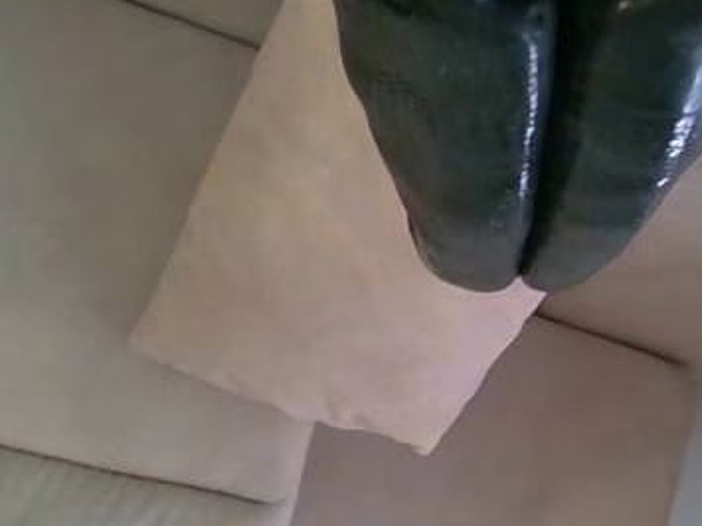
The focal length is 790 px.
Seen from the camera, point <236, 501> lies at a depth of 71.8 cm.
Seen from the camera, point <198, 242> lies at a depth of 63.7 cm.
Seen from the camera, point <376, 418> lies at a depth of 67.5 cm.
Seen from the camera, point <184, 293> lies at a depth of 65.3 cm.
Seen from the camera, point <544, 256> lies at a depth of 7.9 cm.
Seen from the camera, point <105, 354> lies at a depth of 70.9 cm.
